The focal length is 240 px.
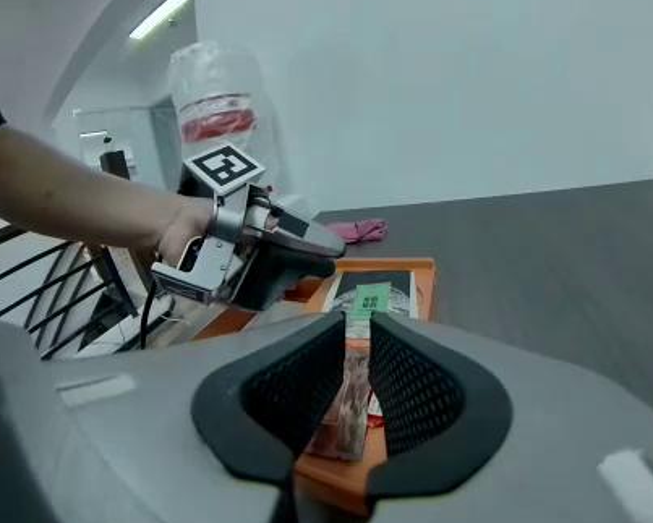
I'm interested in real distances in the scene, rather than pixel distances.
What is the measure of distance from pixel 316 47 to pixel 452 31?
1.274 ft

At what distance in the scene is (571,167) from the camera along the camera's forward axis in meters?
0.451

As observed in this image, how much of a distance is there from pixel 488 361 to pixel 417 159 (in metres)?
0.660

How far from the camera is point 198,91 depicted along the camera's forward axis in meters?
0.446

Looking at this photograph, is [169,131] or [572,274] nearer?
[572,274]

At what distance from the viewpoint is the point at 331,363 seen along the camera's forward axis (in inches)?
4.37

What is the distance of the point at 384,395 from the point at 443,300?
0.874ft

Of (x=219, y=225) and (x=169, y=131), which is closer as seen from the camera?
(x=219, y=225)

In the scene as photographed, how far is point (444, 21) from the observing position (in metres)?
0.380

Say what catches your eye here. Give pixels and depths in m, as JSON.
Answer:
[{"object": "red packet", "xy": [375, 412], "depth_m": 0.156}]

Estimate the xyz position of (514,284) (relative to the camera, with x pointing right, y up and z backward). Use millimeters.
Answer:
(270, -48, -306)

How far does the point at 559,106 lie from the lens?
38.0 centimetres

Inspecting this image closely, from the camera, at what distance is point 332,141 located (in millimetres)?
673

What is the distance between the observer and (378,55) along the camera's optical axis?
0.492m

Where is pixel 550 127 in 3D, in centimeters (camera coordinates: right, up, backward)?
(59.4, 32.5, -42.2)

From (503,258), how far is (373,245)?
10.44 inches

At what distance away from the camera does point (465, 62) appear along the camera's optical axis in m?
0.422

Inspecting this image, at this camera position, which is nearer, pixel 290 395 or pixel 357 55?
pixel 290 395
